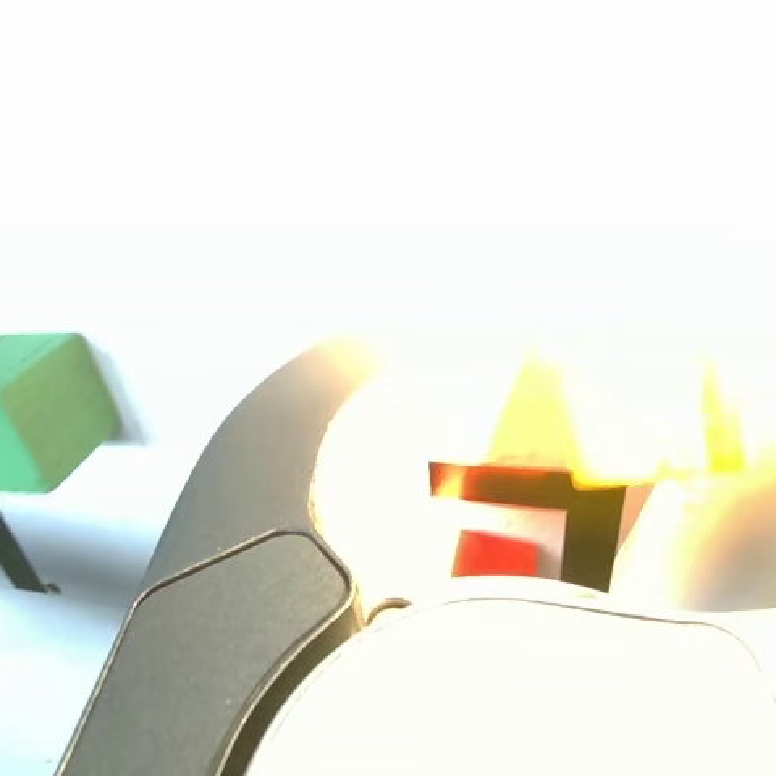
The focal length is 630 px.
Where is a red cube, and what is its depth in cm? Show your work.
Pixel: (503, 542)
Edge pixels: (456, 553), (539, 553)
Size in pixels = 539 - 456 = 83 px
Actual size ≈ 3.0 cm
Depth = focal length * actual size / size in pixels = 630 * 3.0 / 83 = 22.8 cm
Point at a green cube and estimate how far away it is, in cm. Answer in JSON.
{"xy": [13, 409], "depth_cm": 19.1}
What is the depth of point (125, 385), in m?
0.23
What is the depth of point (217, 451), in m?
0.09
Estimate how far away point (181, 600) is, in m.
0.07
